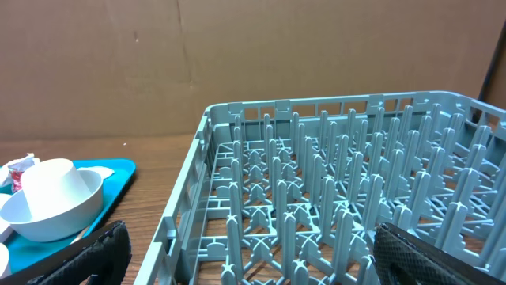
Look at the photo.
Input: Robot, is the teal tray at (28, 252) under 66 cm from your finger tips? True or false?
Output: true
